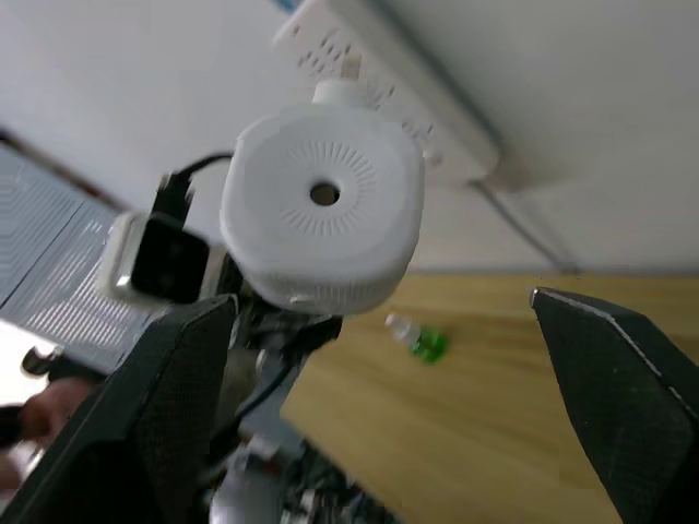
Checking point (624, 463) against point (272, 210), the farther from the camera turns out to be point (272, 210).
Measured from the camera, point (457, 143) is 31.9cm away.
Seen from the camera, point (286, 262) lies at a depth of 11.2cm.
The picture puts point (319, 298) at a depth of 11.8cm.
